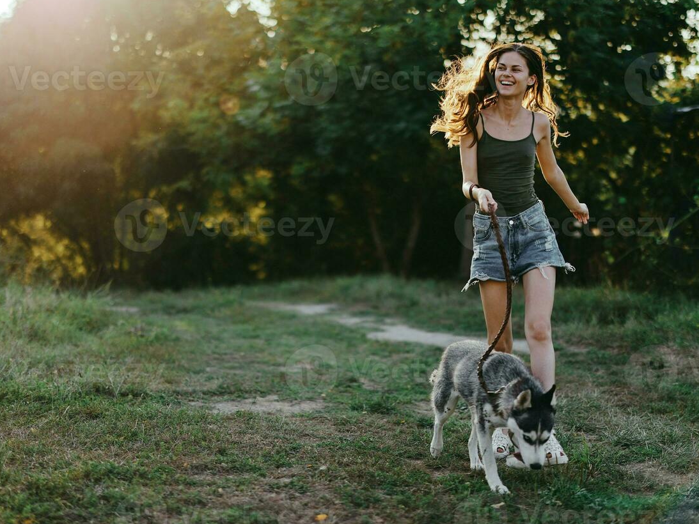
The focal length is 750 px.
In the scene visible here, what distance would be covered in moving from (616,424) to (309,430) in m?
2.02

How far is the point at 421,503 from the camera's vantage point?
3.51 meters

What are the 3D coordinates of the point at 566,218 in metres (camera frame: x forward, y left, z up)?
(12.23, -3.57, 0.72)

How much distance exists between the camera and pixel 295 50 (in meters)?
11.6

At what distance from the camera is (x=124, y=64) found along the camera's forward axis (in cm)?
1700

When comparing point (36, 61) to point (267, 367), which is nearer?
point (267, 367)

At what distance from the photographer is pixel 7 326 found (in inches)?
275

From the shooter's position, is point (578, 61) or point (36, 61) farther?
point (36, 61)

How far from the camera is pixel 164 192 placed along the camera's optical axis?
56.7 feet

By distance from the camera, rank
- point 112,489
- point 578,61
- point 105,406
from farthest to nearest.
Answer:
point 578,61
point 105,406
point 112,489

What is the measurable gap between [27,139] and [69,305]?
32.6 feet

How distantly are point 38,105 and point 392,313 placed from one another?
10.3 metres

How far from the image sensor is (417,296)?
469 inches

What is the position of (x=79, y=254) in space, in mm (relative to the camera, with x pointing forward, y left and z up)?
(18831, 6779, 203)

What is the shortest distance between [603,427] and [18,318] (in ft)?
17.8

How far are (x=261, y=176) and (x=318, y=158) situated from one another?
284 cm

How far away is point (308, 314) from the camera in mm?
11228

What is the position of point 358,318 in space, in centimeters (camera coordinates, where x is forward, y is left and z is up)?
(1086, -13, -82)

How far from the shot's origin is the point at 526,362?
7.30 m

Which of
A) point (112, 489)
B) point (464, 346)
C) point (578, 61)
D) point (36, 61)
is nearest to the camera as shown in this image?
point (112, 489)

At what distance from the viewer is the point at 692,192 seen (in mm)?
10042

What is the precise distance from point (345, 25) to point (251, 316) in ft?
14.5

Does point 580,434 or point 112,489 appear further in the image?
point 580,434
